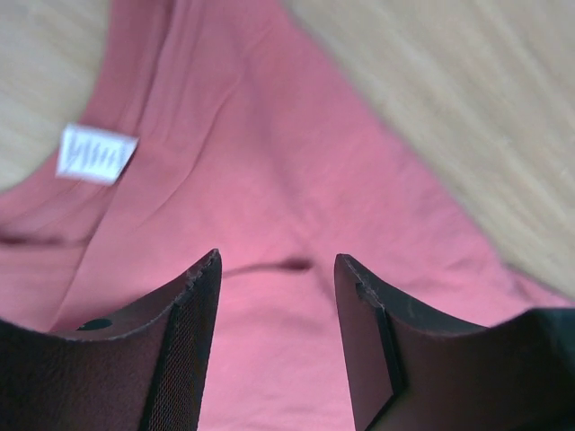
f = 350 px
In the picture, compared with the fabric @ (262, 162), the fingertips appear lower.
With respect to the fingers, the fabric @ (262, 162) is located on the left.
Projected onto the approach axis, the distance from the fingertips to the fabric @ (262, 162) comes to 3 inches.
